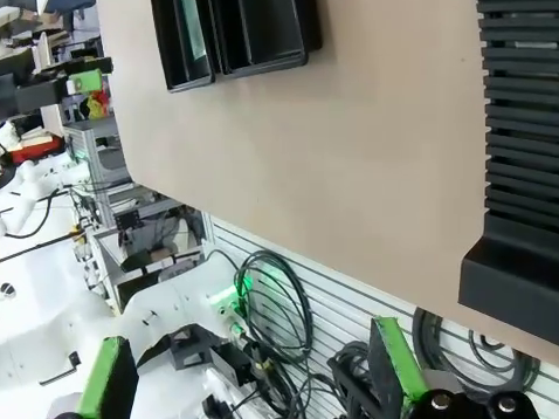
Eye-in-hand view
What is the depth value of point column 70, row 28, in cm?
390.3 centimetres
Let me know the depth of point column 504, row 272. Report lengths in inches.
8.0 inches
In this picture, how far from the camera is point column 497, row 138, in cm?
21.1 centimetres
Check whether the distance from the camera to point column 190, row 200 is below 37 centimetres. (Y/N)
N
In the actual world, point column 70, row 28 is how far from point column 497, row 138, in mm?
4791 millimetres
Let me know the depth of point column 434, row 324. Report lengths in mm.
504 millimetres
